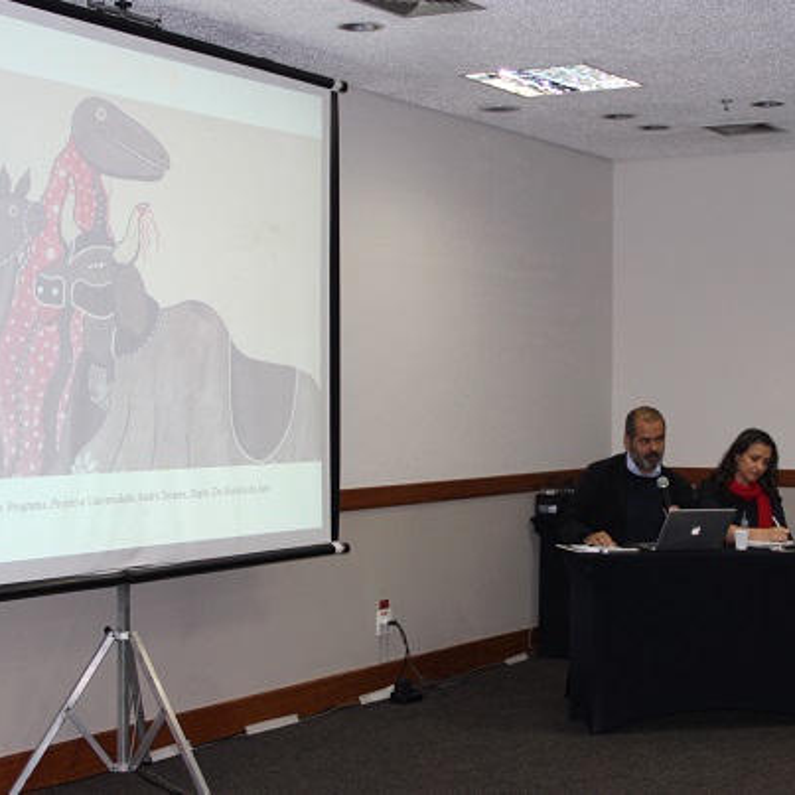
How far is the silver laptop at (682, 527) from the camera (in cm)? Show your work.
Edges: (640, 547), (721, 547)
Real span ≈ 32.5 cm
Span in pixels = 721 - 640 = 81 px
Focal length ≈ 1560 px
Depth = focal length · real span / span in pixels = 1560 · 32.5 / 81 = 625.9 cm
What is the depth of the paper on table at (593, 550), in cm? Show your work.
Edges: (556, 548), (640, 551)
Real span ≈ 33.3 cm
Span in pixels = √((640 - 556)² + (551 - 548)²) = 84 px
Depth = focal length · real span / span in pixels = 1560 · 33.3 / 84 = 618.4 cm
